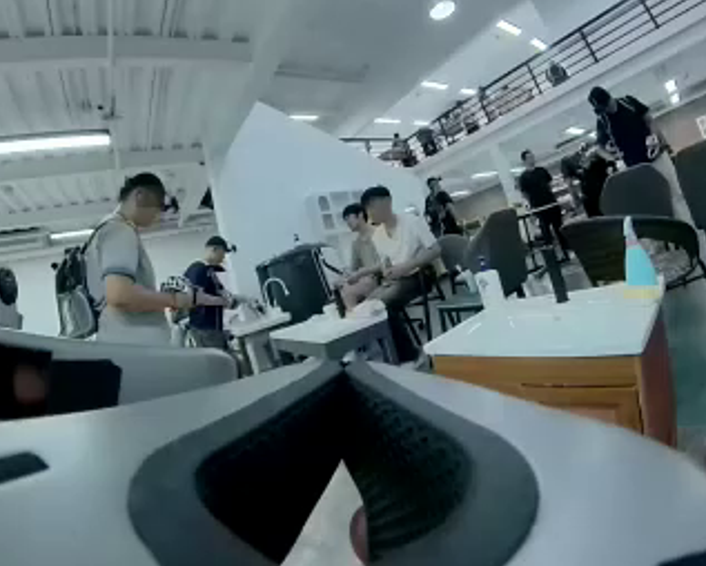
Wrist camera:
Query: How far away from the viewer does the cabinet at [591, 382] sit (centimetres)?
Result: Maybe 64.5 cm.
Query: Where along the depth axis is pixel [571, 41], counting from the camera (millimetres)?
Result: 4256 mm from the camera.
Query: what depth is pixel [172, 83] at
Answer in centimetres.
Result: Roughly 231.3 cm from the viewpoint.
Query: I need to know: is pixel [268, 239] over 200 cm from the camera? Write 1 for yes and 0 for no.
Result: 1
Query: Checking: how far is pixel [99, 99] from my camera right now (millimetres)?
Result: 2137 mm.
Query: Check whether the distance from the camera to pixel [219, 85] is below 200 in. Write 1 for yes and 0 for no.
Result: 1
